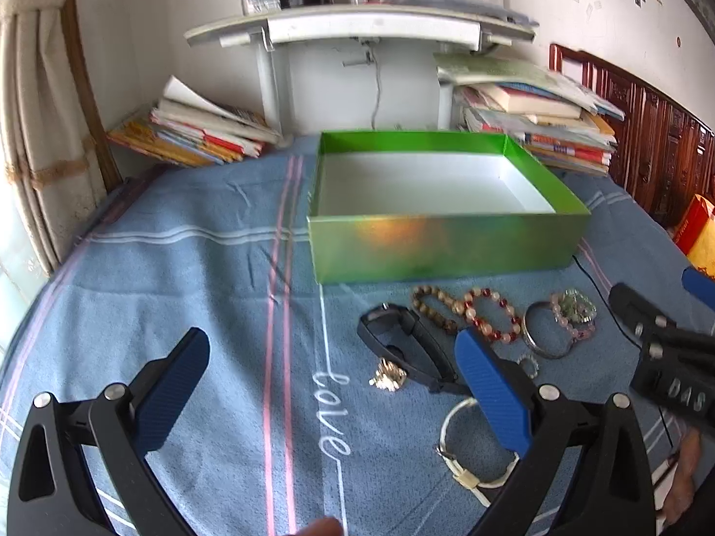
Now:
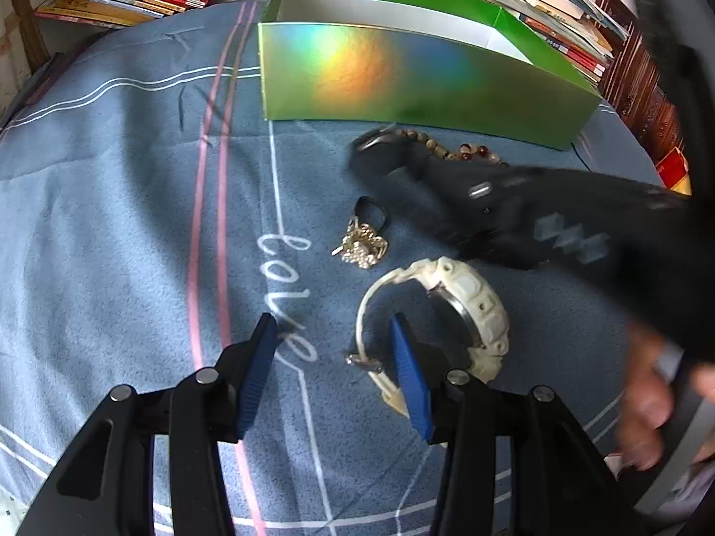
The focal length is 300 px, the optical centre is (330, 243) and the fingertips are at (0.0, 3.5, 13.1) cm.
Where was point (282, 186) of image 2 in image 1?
[330, 338]
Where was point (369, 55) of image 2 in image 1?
[391, 237]
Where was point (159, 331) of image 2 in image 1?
[241, 431]
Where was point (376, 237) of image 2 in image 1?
[398, 370]
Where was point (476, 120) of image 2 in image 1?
[482, 264]
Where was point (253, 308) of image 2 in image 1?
[308, 421]
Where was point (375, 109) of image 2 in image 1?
[400, 270]
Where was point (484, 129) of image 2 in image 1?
[490, 270]
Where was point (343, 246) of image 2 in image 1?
[375, 377]
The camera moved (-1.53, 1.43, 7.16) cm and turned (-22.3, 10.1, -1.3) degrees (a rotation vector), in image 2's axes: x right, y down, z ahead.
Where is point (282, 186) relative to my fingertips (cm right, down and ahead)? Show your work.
In image 1: (330, 338)
Lens distortion: too large to triangulate
Depth ≈ 16.4 cm
Right of the camera = (x - centre x) · depth / focal length = (282 - 330) · 16.4 / 300 = -2.6 cm
Down from the camera = (y - centre y) · depth / focal length = (186 - 243) · 16.4 / 300 = -3.1 cm
From the fingertips = (right, down, depth) - fingertips = (-2.6, -3.1, 16.4) - (0.0, 3.5, 13.1) = (-2.6, -6.6, 3.3) cm
Is that point where the fingertips would close? no
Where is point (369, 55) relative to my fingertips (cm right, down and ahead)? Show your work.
In image 1: (391, 237)
Lens distortion: too large to triangulate
Depth ≈ 14.6 cm
Right of the camera ≈ 2.2 cm
Down from the camera ≈ -10.8 cm
From the fingertips = (right, down, depth) - fingertips = (2.2, -10.8, 14.6) - (0.0, 3.5, 13.1) = (2.2, -14.3, 1.5) cm
Is that point where the fingertips would close? no
